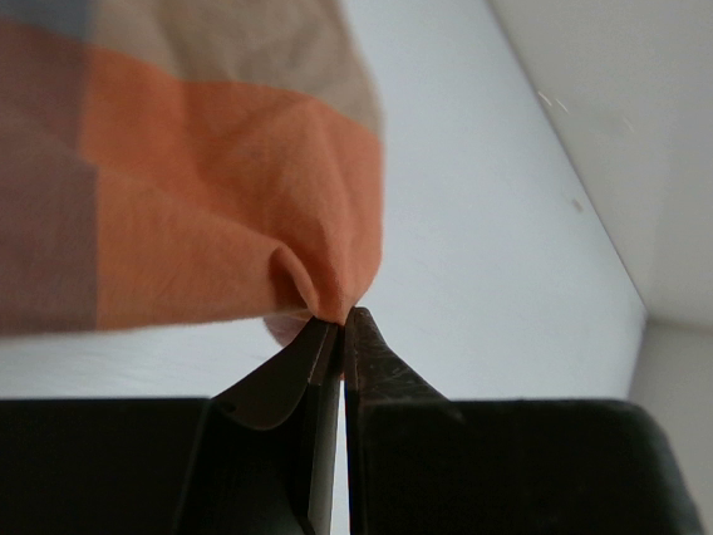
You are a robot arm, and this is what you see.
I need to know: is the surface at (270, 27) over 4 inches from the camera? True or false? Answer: True.
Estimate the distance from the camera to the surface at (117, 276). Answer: 6.7 inches.
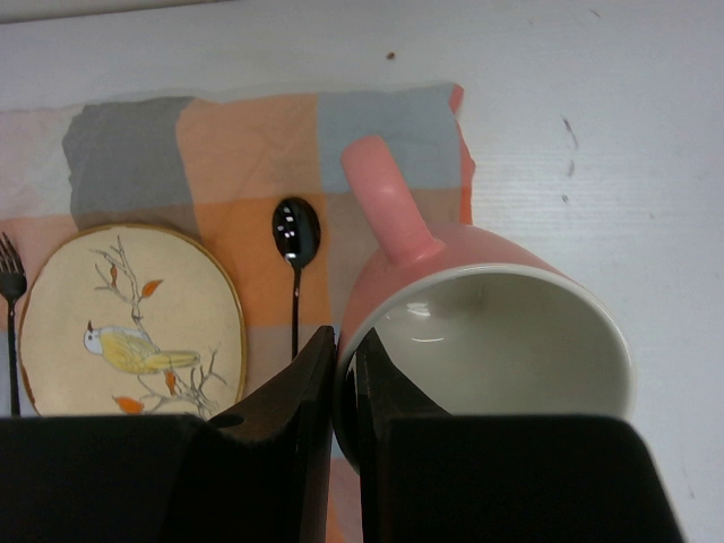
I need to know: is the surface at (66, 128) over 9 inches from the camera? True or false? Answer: True.
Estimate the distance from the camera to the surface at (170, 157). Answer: 12.8 inches.
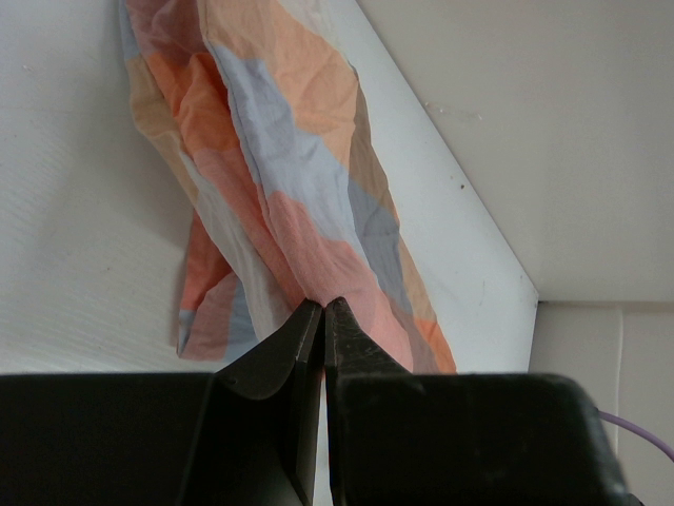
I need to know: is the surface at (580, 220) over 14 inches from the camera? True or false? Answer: True.
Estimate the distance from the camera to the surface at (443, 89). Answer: 19.8 inches.
